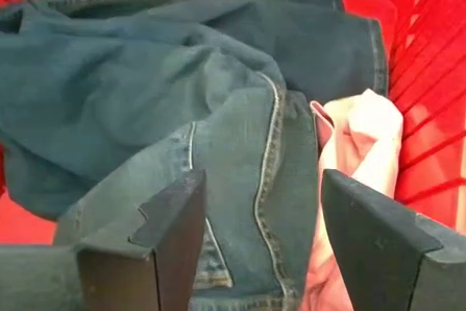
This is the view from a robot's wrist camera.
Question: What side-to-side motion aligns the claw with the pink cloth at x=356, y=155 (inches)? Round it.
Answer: 4 inches right

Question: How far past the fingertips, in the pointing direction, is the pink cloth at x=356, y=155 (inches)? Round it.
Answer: 7 inches

